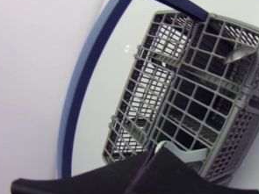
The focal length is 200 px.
What distance is there between the point at [34, 102] and the basket at [189, 91]? Answer in a sentence. Answer: The distance is about 0.637 m.
which is deeper the basket at [189, 91] or the point at [34, 102]
Answer in a sentence. Answer: That's the point at [34, 102].
Can you tell if the point at [238, 13] is more than 0.1 m away from the camera? Return a boolean. Answer: True
Find the distance between the point at [202, 57] and the point at [27, 24]. Tell me briefly. Answer: About 0.598 m.
Is the point at [27, 24] more in the foreground than the point at [207, 170]? Return a boolean. Answer: False
Is it the case that the point at [202, 57] is closer to the camera than the point at [180, 2]? Return a boolean. Answer: False
